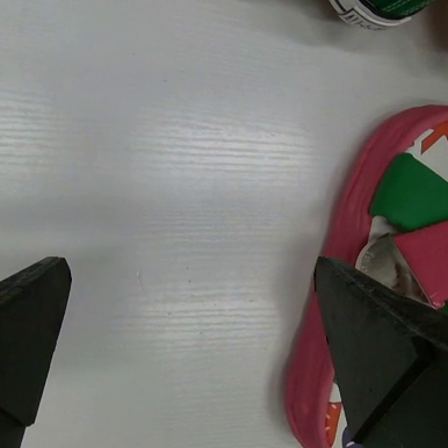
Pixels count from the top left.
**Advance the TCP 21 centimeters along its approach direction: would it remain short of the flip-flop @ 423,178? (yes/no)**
No.

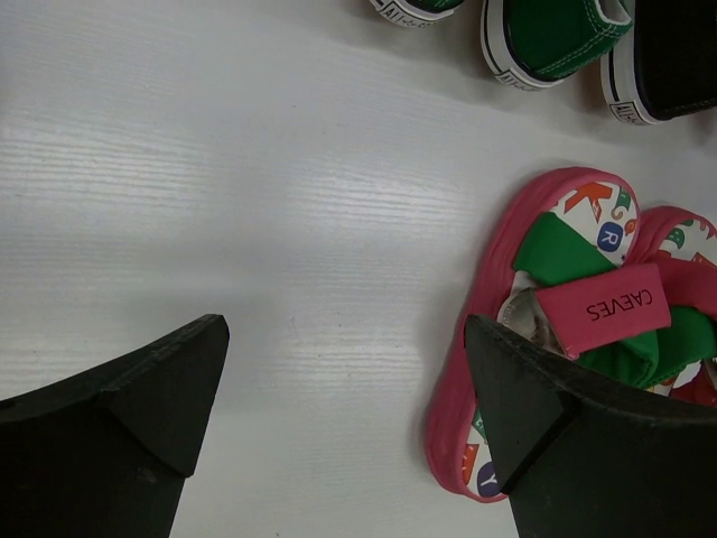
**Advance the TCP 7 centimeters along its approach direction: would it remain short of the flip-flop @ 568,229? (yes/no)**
Yes.

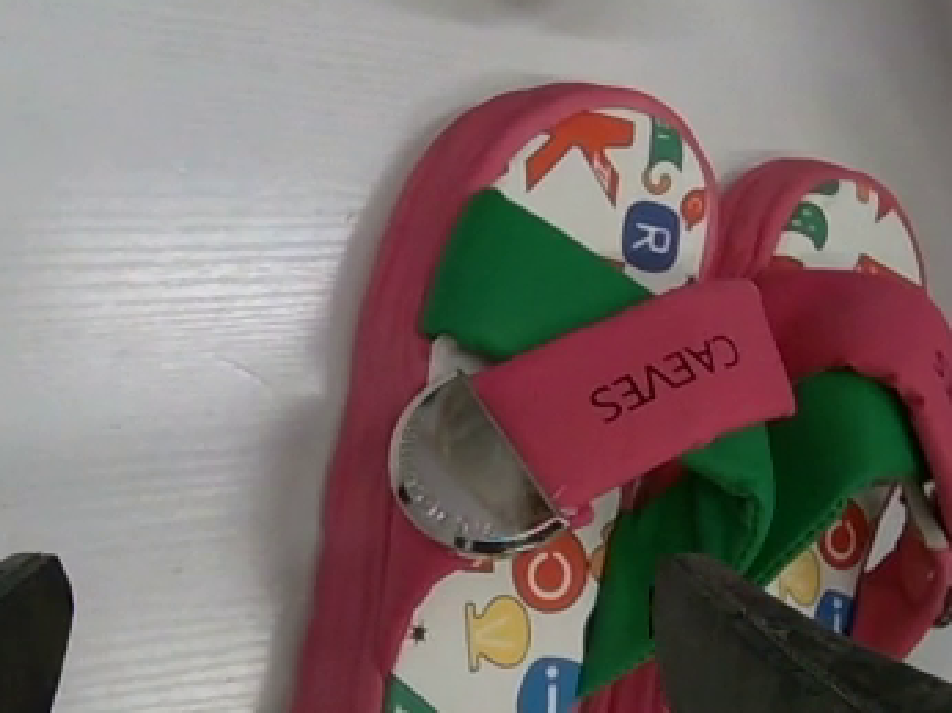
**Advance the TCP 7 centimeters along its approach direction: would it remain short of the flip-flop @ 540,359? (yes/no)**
Yes.

